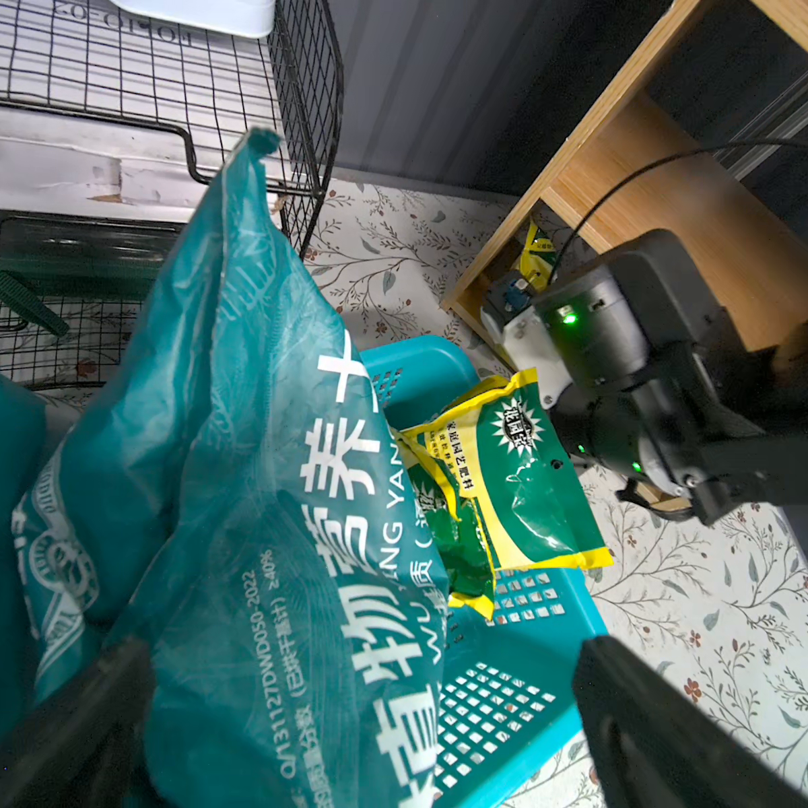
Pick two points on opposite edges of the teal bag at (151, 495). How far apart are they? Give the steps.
True size ≈ 12.5 cm
Opposite edges: (14, 516), (400, 459)
Size in pixels = √((400 − 14)² + (516 − 459)²) = 390 px
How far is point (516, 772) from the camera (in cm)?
25.8
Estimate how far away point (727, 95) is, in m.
0.586
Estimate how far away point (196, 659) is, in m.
0.126
